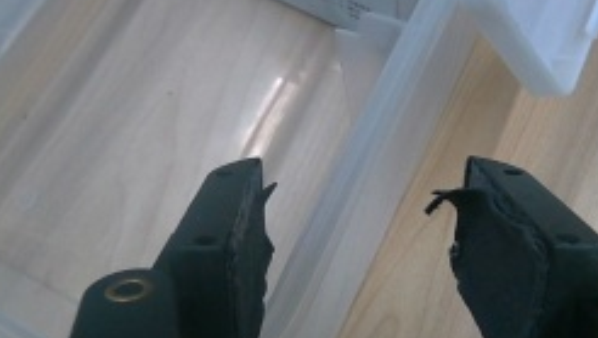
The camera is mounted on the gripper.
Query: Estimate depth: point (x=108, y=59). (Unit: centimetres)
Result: 26.1
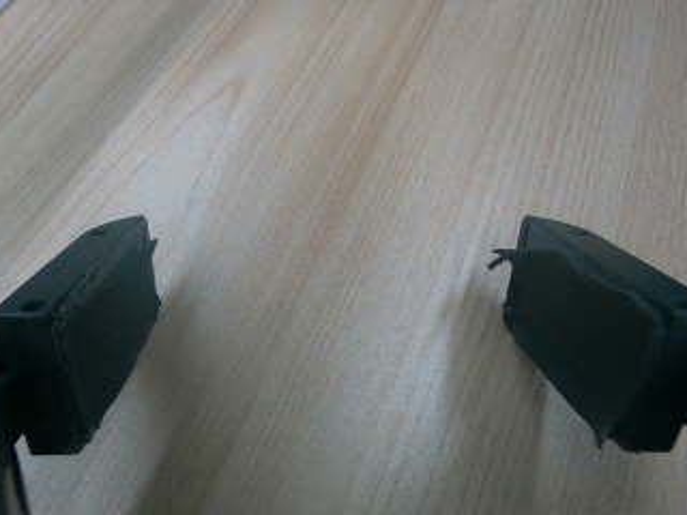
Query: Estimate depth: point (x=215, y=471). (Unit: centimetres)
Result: 8.7
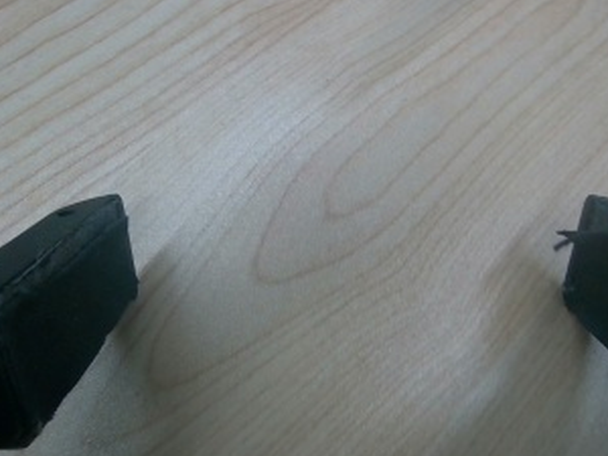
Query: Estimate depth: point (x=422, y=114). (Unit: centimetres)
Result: 11.3
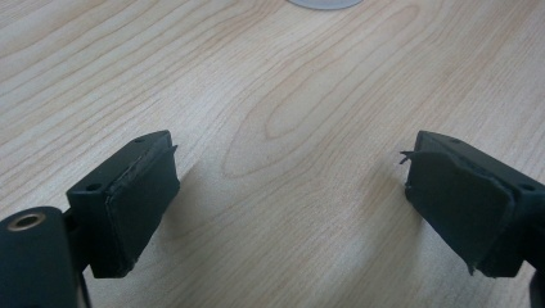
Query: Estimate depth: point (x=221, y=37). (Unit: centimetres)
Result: 13.0
